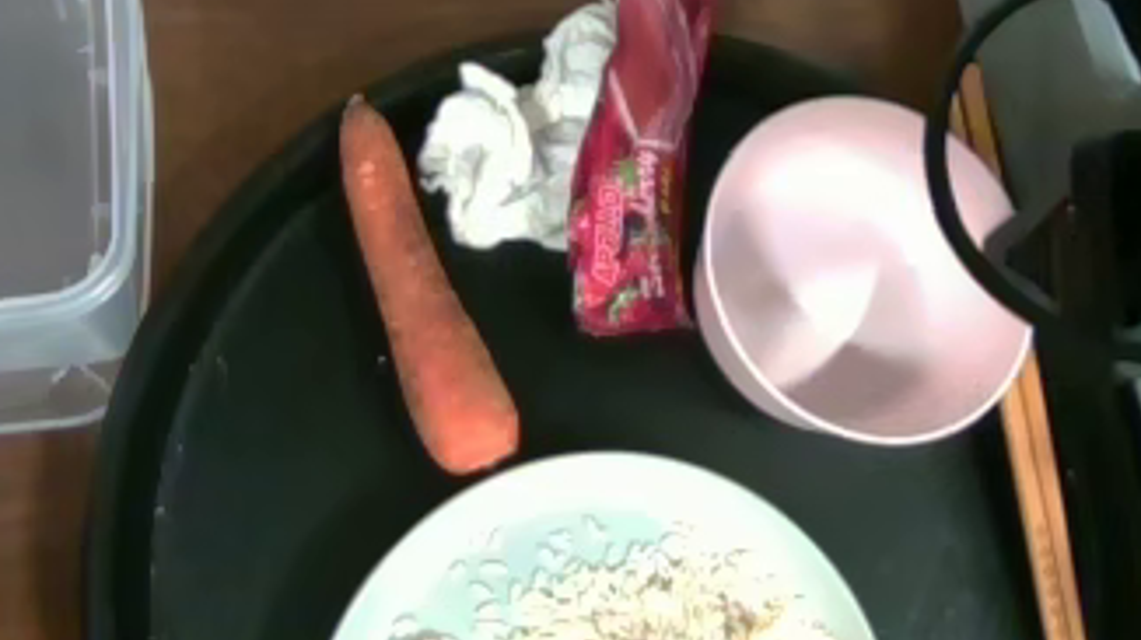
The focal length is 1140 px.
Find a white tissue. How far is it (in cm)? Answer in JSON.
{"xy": [505, 131], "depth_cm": 38.1}
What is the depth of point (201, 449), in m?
0.356
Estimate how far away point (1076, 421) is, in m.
0.435
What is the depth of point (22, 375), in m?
0.328
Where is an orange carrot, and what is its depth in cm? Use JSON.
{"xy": [460, 403], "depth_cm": 35.1}
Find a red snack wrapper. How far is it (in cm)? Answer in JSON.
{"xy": [624, 229], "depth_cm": 38.3}
